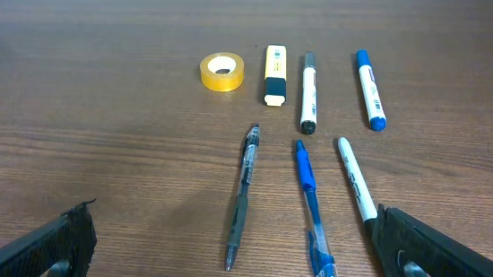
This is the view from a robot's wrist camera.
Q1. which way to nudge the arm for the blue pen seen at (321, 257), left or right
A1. right

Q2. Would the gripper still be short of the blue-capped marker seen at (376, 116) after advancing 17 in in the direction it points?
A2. no

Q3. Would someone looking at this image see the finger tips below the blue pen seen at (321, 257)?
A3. no

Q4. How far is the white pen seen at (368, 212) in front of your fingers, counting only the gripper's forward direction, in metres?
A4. around 0.104 m

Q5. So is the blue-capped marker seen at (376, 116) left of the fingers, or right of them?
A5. right

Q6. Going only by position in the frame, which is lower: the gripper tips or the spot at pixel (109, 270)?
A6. the spot at pixel (109, 270)

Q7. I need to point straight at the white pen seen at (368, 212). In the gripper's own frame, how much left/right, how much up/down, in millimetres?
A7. 103 mm right, 94 mm down

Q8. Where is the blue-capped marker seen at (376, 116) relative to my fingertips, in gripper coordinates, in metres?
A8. 0.142 m right, 0.054 m down, 0.200 m forward

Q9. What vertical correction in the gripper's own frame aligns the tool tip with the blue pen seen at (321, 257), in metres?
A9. 0.107 m down

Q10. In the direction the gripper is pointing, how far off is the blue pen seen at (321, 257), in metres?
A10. around 0.073 m

